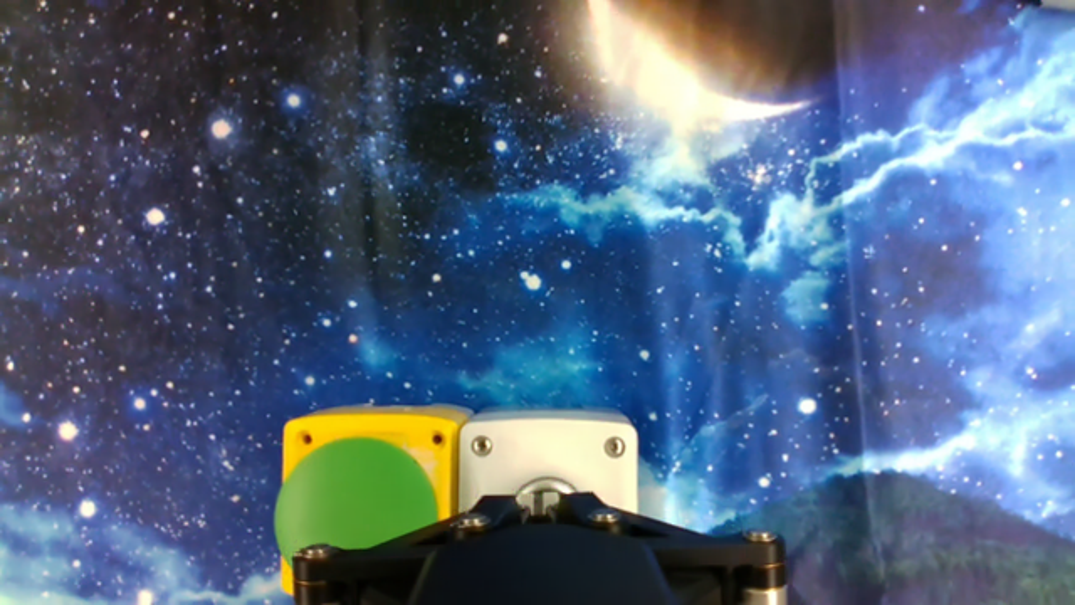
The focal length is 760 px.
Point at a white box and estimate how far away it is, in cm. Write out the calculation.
Location: (524, 446)
Opposite edges: (461, 461), (637, 461)
Span in pixels = 637 − 461 = 176 px
Physical span ≈ 6.9 cm
Distance = focal length × physical span / span in pixels = 760 × 6.9 / 176 = 29.8 cm
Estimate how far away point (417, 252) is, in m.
0.371
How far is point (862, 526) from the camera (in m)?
0.361
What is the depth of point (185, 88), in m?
0.376
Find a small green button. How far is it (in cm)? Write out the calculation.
Location: (356, 501)
Opposite edges: (276, 506), (428, 480)
Span in pixels = √((428 − 276)² + (506 − 480)²) = 154 px
Physical span ≈ 5.8 cm
Distance = focal length × physical span / span in pixels = 760 × 5.8 / 154 = 28.6 cm
